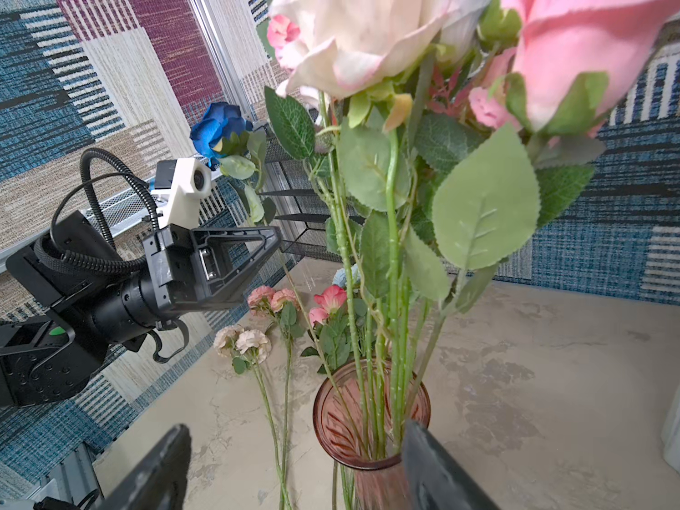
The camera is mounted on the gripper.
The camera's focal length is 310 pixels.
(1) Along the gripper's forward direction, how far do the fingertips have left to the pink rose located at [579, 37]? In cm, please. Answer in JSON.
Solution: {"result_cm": 6.6}
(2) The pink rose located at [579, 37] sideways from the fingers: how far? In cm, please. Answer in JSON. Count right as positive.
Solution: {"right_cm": 9.7}
